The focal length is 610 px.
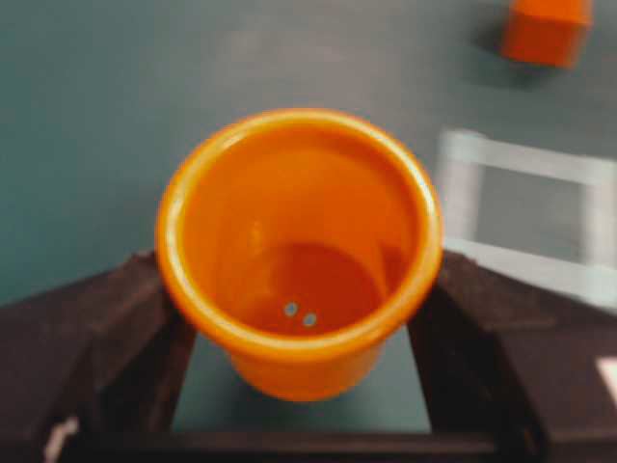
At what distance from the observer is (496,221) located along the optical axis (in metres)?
0.193

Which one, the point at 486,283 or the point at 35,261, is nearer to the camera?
the point at 486,283

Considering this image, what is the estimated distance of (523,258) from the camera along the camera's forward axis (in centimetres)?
18.6

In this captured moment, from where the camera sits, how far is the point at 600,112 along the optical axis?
8.58 inches

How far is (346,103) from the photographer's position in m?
0.225

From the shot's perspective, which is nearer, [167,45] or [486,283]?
[486,283]

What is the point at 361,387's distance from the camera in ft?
0.543

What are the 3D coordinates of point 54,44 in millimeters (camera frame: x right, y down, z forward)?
(-99, -74, 248)

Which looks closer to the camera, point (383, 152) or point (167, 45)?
point (383, 152)

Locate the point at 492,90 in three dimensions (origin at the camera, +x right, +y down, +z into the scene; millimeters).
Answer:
(72, -51, 226)

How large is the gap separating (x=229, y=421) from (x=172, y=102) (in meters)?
0.121

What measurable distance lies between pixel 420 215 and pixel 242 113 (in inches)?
4.75

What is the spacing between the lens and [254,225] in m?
0.149

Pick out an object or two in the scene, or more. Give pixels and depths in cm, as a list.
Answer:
- cup [300,252]: 15.8 cm

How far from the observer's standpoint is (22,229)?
0.198 metres

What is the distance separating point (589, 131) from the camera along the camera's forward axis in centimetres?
21.3

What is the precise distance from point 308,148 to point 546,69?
14.1 centimetres

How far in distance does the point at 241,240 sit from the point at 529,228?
0.096 m
